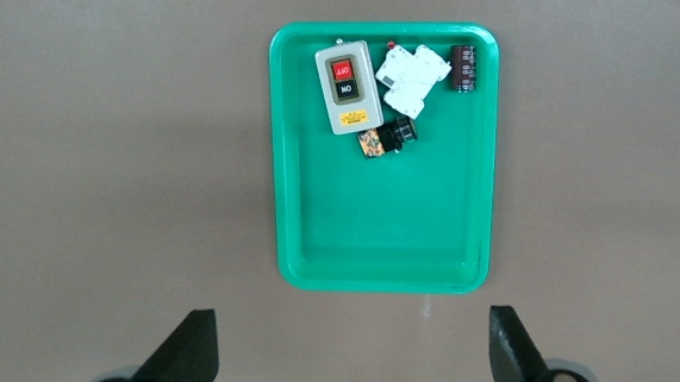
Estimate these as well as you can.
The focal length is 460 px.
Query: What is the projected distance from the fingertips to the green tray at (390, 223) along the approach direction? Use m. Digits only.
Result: 0.424
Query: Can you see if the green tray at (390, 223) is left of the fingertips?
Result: No
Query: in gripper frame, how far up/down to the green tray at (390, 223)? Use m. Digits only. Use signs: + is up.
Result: -0.080
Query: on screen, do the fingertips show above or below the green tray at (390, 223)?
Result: Below
